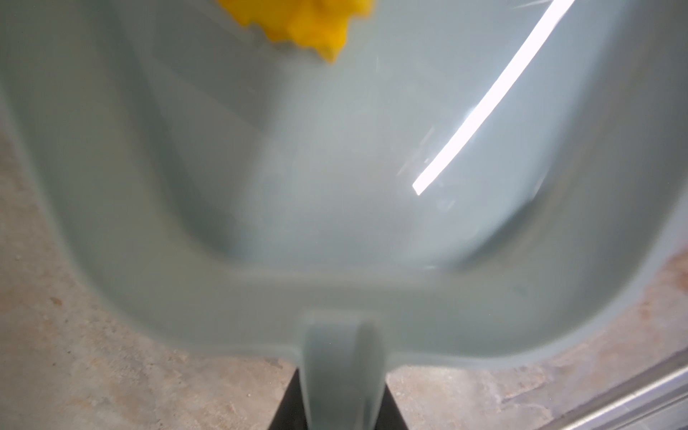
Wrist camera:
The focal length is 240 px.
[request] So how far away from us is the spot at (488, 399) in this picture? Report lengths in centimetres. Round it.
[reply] 11 cm
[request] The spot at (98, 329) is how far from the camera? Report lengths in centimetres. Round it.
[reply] 9 cm
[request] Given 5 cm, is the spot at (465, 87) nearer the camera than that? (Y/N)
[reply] N
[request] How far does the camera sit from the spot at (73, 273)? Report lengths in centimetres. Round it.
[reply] 8 cm
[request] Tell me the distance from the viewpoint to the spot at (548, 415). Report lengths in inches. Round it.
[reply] 4 in
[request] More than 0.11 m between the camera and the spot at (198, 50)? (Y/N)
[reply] N
